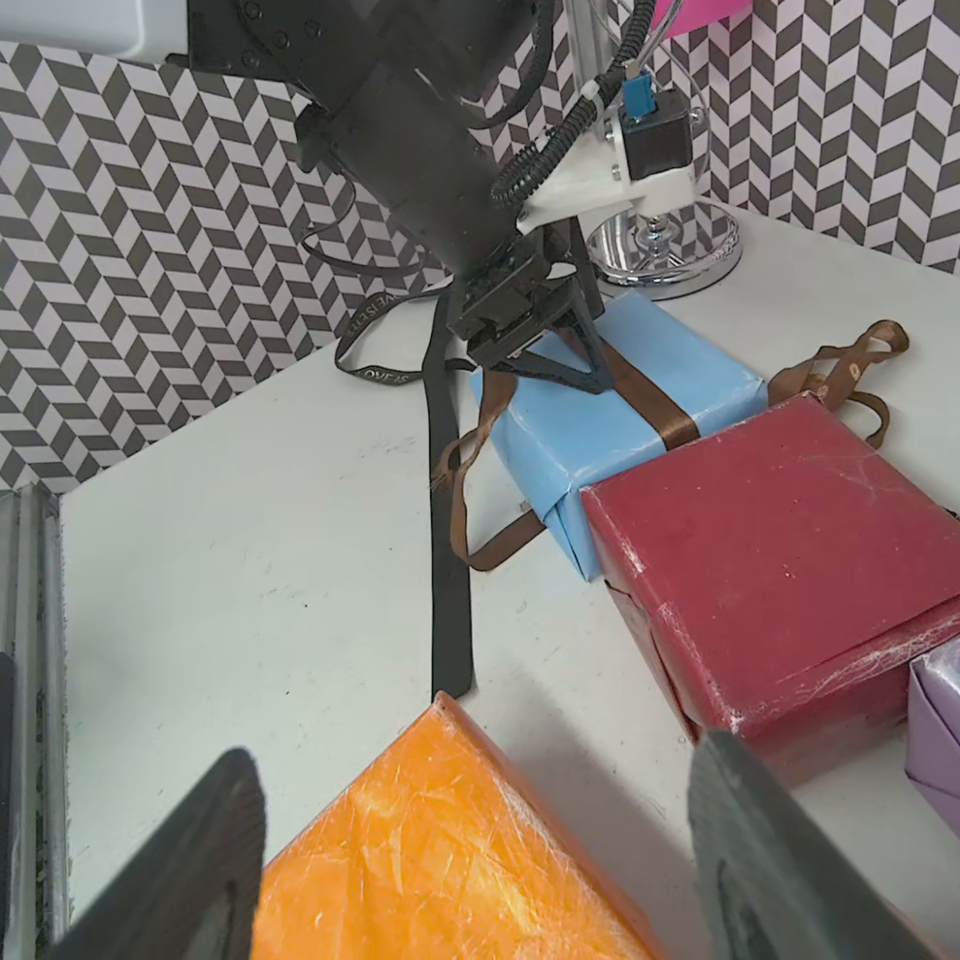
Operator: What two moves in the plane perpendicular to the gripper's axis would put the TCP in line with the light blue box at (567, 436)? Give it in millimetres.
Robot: Right: 75 millimetres; down: 97 millimetres.
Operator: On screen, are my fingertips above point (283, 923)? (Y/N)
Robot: Y.
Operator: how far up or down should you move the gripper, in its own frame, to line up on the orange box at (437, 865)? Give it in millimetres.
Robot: Down: 154 millimetres.
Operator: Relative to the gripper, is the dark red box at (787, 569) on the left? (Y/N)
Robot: N.
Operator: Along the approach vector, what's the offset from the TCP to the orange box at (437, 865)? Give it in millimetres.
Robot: 76 millimetres.
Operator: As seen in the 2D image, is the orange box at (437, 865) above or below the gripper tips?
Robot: Below.
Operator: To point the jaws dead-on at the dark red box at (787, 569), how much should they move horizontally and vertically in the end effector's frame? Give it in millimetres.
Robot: Right: 149 millimetres; down: 98 millimetres.
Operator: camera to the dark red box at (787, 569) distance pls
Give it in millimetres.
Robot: 280 millimetres.
